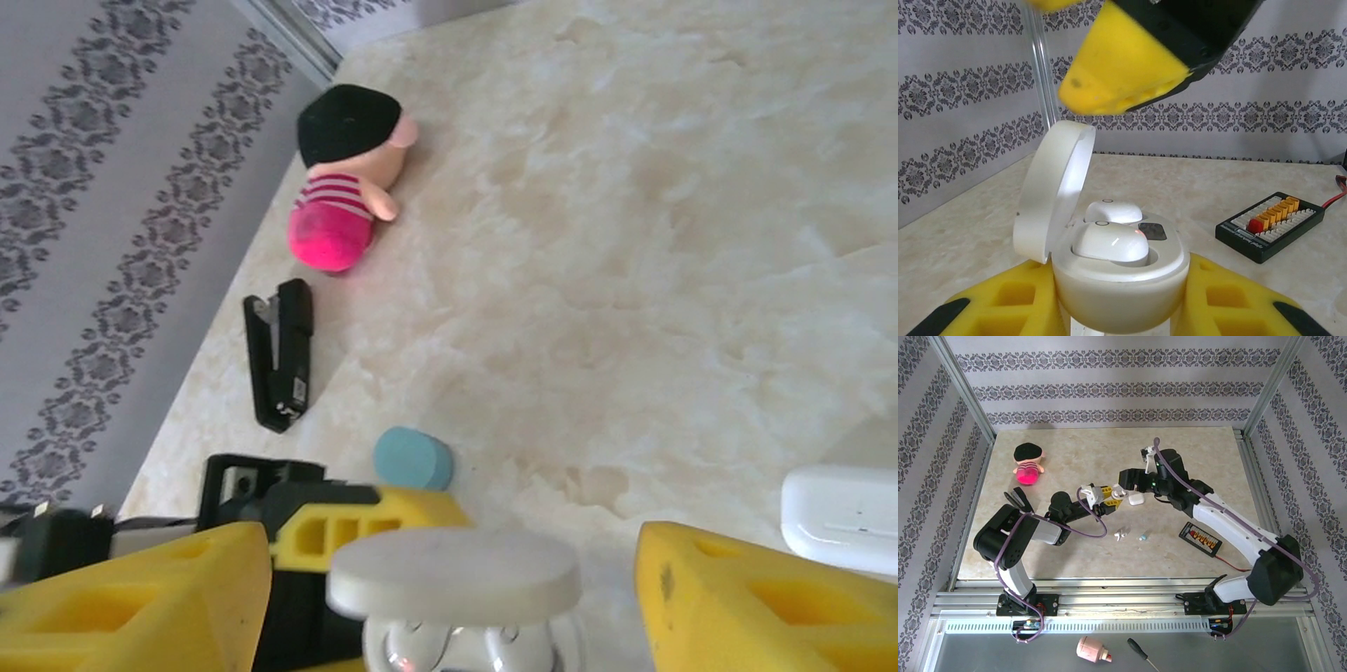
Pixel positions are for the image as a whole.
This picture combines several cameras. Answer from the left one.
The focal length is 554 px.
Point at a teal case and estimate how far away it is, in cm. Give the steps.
Location: (413, 457)
Edge pixels: (372, 451), (455, 467)
Apparent span = √((455 − 372)² + (467 − 451)²) = 85 px
Real span ≈ 6.2 cm
Distance from the camera = focal length × real span ÷ apparent span = 554 × 6.2 ÷ 85 = 40.4 cm
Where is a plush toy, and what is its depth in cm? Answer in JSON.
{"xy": [343, 176], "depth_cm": 50.8}
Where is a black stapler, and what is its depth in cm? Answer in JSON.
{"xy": [278, 351], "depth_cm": 51.3}
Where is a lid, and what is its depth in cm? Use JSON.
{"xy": [456, 575], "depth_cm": 11.4}
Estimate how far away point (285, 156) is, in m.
0.76
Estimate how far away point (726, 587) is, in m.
0.07
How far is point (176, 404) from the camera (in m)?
0.64
